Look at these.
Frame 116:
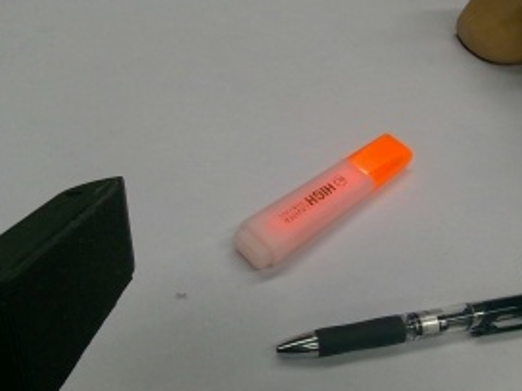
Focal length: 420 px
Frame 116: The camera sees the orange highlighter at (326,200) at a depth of 20.5 cm.
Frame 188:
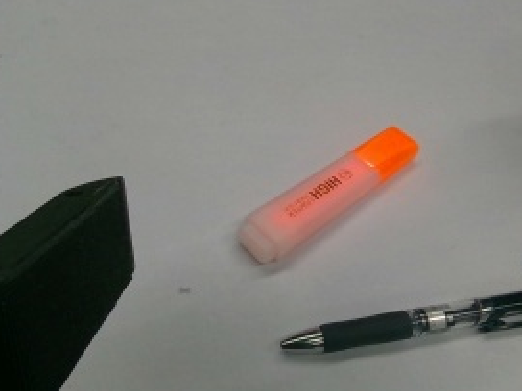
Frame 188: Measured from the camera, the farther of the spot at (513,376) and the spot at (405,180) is the spot at (405,180).
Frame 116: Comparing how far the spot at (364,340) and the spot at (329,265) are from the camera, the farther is the spot at (329,265).
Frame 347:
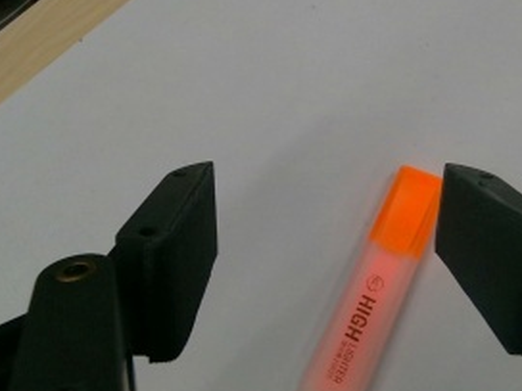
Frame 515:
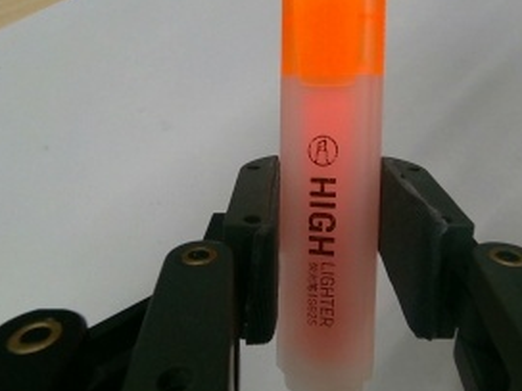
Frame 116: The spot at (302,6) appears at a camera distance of 36.7 cm.
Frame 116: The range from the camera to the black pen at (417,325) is 17.4 cm.
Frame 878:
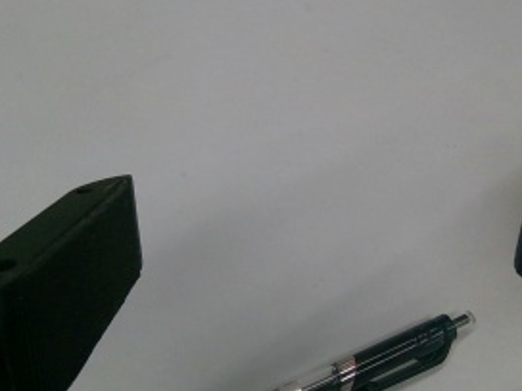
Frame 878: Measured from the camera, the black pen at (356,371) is 14.8 cm away.
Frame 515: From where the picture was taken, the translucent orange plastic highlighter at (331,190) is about 8.6 cm away.
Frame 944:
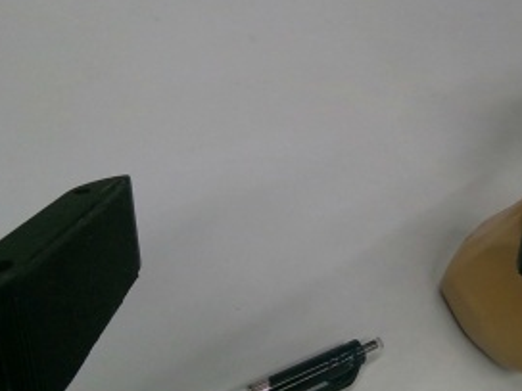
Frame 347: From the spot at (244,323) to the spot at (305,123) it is 10.8 cm.
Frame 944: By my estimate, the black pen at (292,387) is 16.2 cm from the camera.
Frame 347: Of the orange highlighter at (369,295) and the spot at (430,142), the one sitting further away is the spot at (430,142).
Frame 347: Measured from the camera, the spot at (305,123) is 22.5 cm away.
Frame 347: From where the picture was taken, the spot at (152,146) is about 24.7 cm away.
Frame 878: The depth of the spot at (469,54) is 26.2 cm.
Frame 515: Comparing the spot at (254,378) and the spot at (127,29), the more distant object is the spot at (127,29).
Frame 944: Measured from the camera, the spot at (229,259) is 19.4 cm away.
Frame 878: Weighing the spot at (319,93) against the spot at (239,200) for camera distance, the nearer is the spot at (239,200).
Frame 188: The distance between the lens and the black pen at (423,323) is 17.0 cm.
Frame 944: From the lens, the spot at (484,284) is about 17.7 cm away.
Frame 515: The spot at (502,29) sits 27.6 cm from the camera.
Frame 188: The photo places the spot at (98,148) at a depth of 22.7 cm.
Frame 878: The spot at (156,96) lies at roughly 22.3 cm from the camera.
